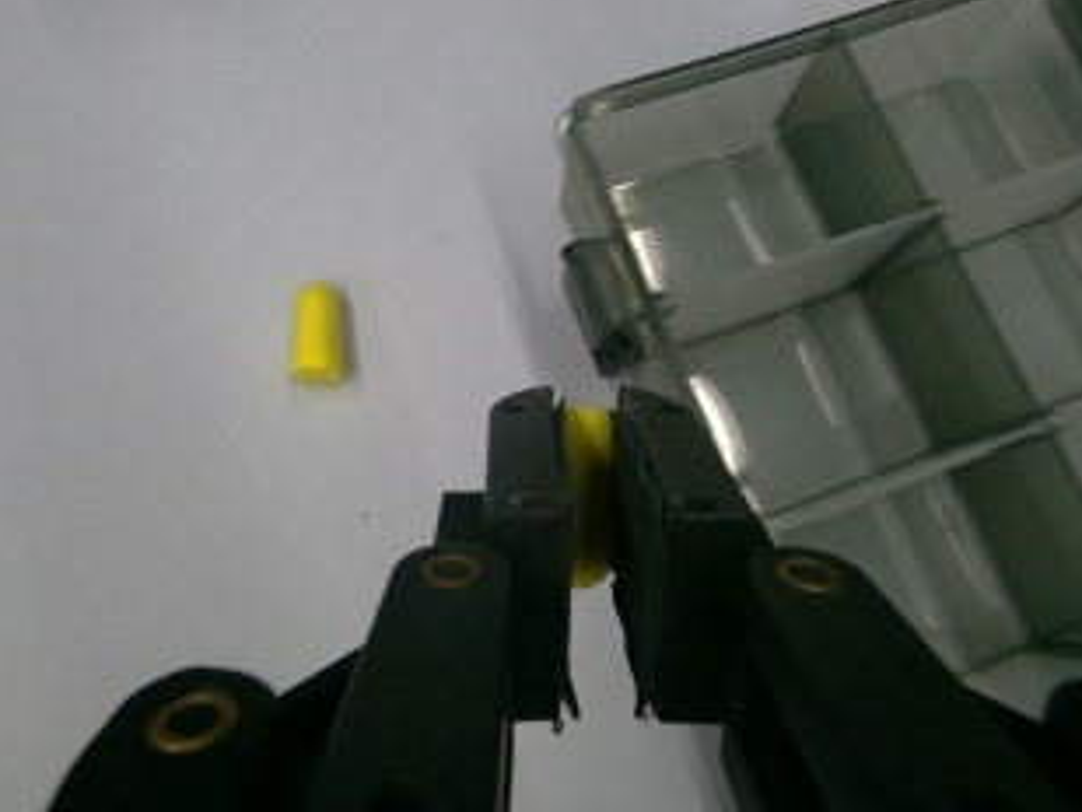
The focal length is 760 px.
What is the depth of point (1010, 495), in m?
0.163
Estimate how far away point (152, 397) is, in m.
0.189
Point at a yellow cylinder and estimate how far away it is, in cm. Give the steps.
Location: (320, 320)
Endpoints: (318, 285), (318, 383)
Apparent size = 383 - 285 = 98 px
True size: about 2.4 cm
Depth = focal length * true size / apparent size = 760 * 2.4 / 98 = 18.6 cm
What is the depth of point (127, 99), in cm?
21.0
